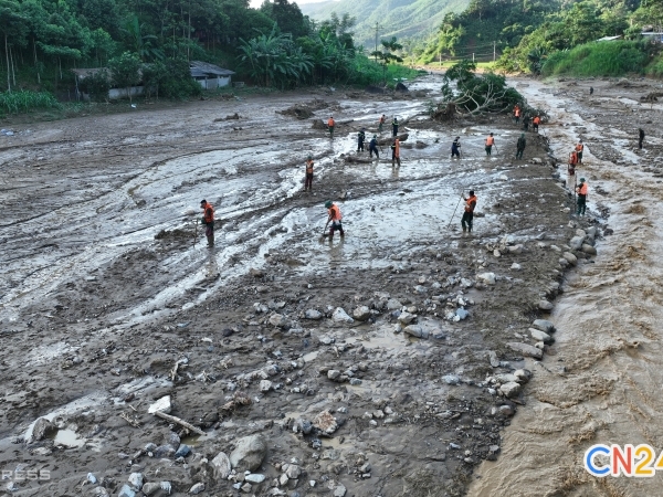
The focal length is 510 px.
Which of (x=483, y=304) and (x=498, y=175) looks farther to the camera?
(x=498, y=175)

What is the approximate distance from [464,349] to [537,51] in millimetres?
74634

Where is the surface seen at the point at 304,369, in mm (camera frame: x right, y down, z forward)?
(-417, 1891, 8057)

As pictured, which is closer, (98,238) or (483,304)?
(483,304)

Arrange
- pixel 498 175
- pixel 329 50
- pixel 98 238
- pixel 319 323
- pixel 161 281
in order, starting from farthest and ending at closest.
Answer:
1. pixel 329 50
2. pixel 498 175
3. pixel 98 238
4. pixel 161 281
5. pixel 319 323

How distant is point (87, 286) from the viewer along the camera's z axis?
36.2ft

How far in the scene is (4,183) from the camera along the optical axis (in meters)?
18.8

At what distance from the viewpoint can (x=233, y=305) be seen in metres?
10.1

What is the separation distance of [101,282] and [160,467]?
6.20m

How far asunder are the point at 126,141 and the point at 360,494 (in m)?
24.8

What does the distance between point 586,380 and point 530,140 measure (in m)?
20.8

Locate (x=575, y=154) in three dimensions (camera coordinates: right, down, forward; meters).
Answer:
(9.42, -3.65, 19.56)

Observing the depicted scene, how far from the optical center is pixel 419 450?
21.0 feet

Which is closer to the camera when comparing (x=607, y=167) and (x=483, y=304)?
(x=483, y=304)

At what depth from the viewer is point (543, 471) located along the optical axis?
6.18 metres

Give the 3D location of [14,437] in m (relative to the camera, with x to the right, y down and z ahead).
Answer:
(-4.05, 2.43, 6.74)

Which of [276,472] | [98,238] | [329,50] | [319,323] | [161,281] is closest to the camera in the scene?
[276,472]

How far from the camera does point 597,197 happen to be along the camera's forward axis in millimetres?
17518

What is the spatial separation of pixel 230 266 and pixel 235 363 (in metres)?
4.30

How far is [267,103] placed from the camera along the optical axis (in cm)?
4430

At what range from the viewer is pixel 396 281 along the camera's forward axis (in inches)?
433

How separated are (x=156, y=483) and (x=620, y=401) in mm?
6374

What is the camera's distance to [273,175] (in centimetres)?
2051
